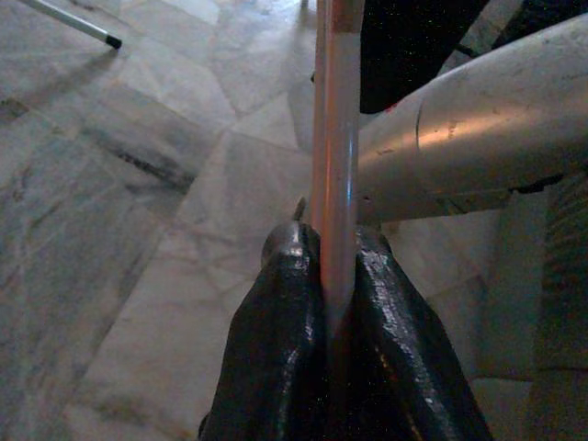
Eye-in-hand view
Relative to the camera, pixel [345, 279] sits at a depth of 2.7 inches.
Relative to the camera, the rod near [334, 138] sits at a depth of 2.9 inches.
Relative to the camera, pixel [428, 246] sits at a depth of 34.1 inches.
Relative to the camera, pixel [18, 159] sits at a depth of 28.8 inches.
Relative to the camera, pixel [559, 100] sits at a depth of 7.4 inches.
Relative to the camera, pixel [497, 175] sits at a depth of 8.9 inches.
